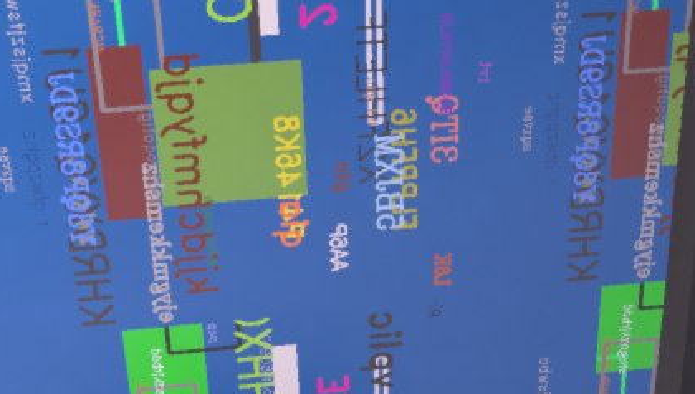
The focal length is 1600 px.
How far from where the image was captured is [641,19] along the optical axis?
44.4 centimetres

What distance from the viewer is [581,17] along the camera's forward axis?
441mm

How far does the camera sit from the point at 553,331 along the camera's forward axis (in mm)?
505

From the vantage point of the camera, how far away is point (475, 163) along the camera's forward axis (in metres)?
0.466
